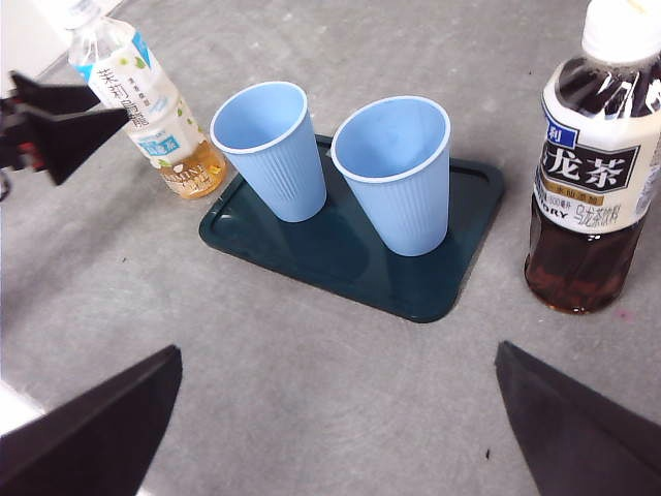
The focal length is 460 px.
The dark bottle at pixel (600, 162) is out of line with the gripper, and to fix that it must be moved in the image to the left.
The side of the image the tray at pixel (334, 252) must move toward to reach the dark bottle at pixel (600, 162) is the right.
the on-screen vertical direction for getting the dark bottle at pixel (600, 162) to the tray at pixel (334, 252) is down
